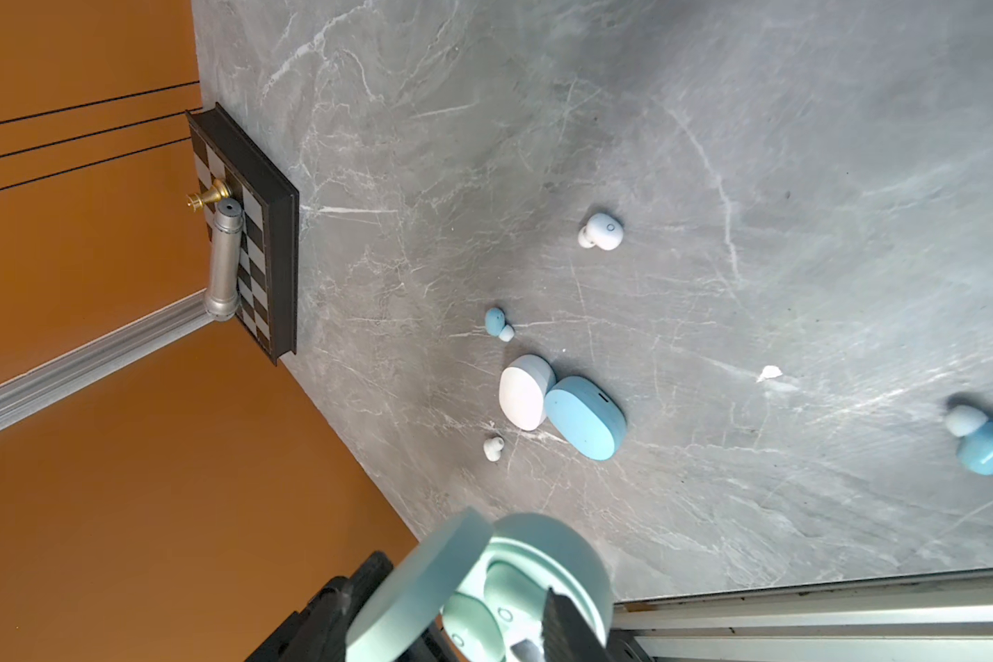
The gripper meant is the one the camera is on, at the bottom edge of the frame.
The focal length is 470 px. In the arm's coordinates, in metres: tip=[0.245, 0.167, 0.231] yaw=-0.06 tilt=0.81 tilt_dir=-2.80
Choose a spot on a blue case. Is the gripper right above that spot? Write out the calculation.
Blue case: pixel (585, 416)
Spot straight below the gripper: (486, 577)
Offset right in the picture ≈ -0.055 m (measured parallel to the ground, though from here the point appears right of the landing spot)
Offset up in the picture ≈ -0.150 m (measured parallel to the ground, though from here the point appears above the landing spot)
Picture right, in the arm's axes = (cos(yaw), sin(yaw)) = (cos(-0.06), sin(-0.06)) = (0.998, -0.060)
Picture up, in the arm's axes = (-sin(yaw), cos(yaw)) = (0.060, 0.998)
Move = offset right × picture right + offset up × picture up = -0.055 × (0.998, -0.060) + (-0.150) × (0.060, 0.998) = (-0.064, -0.146) m
Target = tip + move = (0.245, 0.167) + (-0.064, -0.146) = (0.181, 0.021) m
Length of the move = √((-0.064)² + (-0.146)²) = 0.159 m
Lined up (within 0.02 m)? 0.159 ≥ 0.02, so no
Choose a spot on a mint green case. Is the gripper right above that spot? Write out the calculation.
Mint green case: pixel (580, 562)
Spot straight below the gripper: (486, 577)
Offset right in the picture ≈ 0.011 m
Offset up in the picture ≈ -0.011 m (measured parallel to the ground, though from here the point appears above the landing spot)
Picture right, in the arm's axes = (cos(yaw), sin(yaw)) = (cos(-0.06), sin(-0.06)) = (0.998, -0.060)
Picture up, in the arm's axes = (-sin(yaw), cos(yaw)) = (0.060, 0.998)
Move = offset right × picture right + offset up × picture up = 0.011 × (0.998, -0.060) + (-0.011) × (0.060, 0.998) = (0.010, -0.012) m
Target = tip + move = (0.245, 0.167) + (0.010, -0.012) = (0.255, 0.155) m
Length of the move = √(0.010² + (-0.012)²) = 0.016 m
Lined up (within 0.02 m)? 0.016 < 0.02, so yes
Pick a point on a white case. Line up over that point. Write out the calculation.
White case: pixel (526, 400)
Spot straight below the gripper: (486, 577)
Offset right in the picture ≈ -0.102 m (measured parallel to the ground, though from here the point appears right of the landing spot)
Offset up in the picture ≈ -0.168 m (measured parallel to the ground, though from here the point appears above the landing spot)
Picture right, in the arm's axes = (cos(yaw), sin(yaw)) = (cos(-0.06), sin(-0.06)) = (0.998, -0.060)
Picture up, in the arm's axes = (-sin(yaw), cos(yaw)) = (0.060, 0.998)
Move = offset right × picture right + offset up × picture up = -0.102 × (0.998, -0.060) + (-0.168) × (0.060, 0.998) = (-0.112, -0.162) m
Target = tip + move = (0.245, 0.167) + (-0.112, -0.162) = (0.133, 0.005) m
Length of the move = √((-0.112)² + (-0.162)²) = 0.197 m
Lined up already (within 0.02 m)? 0.197 ≥ 0.02, so no
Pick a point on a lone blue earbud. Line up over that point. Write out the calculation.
Lone blue earbud: pixel (985, 443)
Spot straight below the gripper: (486, 577)
Offset right in the picture ≈ 0.099 m
Offset up in the picture ≈ -0.053 m (measured parallel to the ground, though from here the point appears above the landing spot)
Picture right, in the arm's axes = (cos(yaw), sin(yaw)) = (cos(-0.06), sin(-0.06)) = (0.998, -0.060)
Picture up, in the arm's axes = (-sin(yaw), cos(yaw)) = (0.060, 0.998)
Move = offset right × picture right + offset up × picture up = 0.099 × (0.998, -0.060) + (-0.053) × (0.060, 0.998) = (0.096, -0.059) m
Target = tip + move = (0.245, 0.167) + (0.096, -0.059) = (0.341, 0.108) m
Length of the move = √(0.096² + (-0.059)²) = 0.113 m
Lined up already (within 0.02 m)? 0.113 ≥ 0.02, so no
